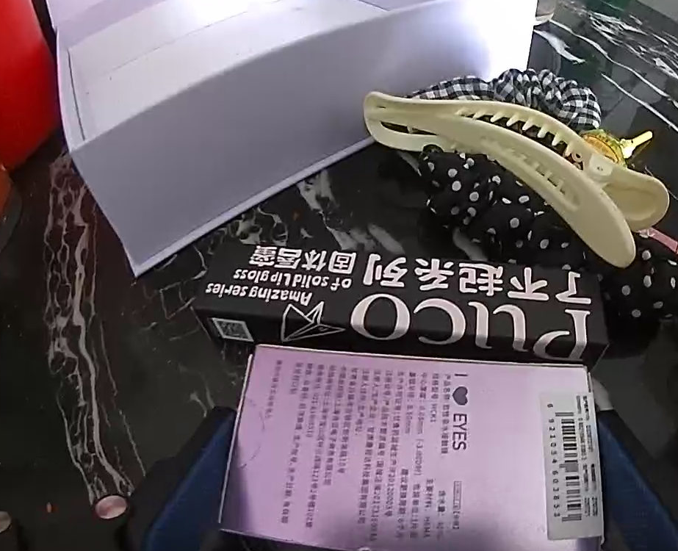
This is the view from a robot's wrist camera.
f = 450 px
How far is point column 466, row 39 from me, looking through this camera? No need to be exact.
7 inches.
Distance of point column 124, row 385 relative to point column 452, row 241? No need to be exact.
5 inches.
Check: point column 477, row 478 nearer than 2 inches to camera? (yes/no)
No.
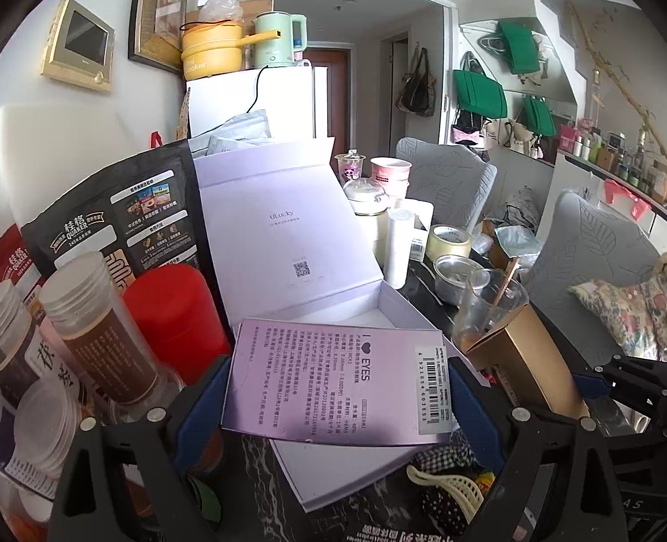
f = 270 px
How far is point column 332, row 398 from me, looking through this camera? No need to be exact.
4 inches.
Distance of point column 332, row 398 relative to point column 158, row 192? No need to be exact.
12 inches.
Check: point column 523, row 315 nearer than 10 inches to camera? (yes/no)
Yes.
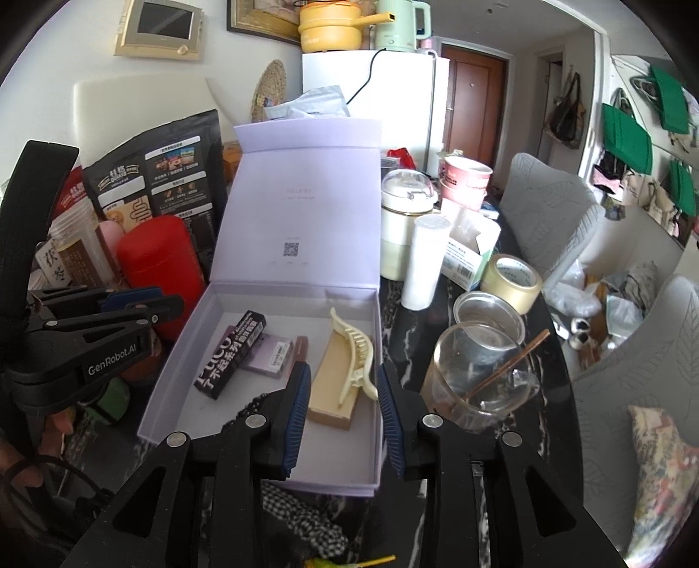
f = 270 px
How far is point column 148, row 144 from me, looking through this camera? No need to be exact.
10 inches.
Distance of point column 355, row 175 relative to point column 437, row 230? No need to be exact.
6 inches.
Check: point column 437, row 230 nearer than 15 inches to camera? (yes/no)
Yes.
